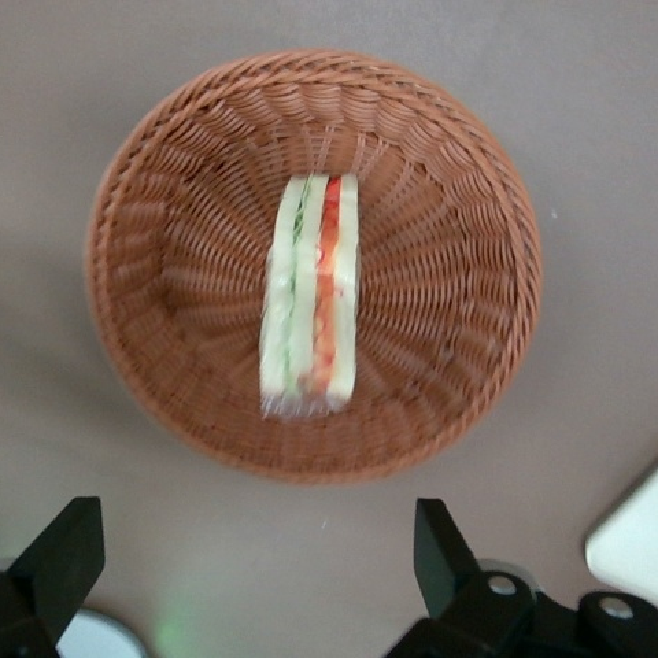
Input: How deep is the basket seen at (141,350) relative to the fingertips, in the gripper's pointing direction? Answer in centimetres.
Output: Approximately 22.8 centimetres.
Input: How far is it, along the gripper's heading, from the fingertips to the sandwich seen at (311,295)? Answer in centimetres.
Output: Approximately 14.4 centimetres.
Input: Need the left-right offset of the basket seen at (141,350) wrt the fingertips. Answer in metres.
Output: Left 0.103 metres.
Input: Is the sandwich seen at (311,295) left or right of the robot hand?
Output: Right.
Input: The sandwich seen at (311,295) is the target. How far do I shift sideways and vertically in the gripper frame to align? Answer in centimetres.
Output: Right 1.8 centimetres; up 5.2 centimetres.
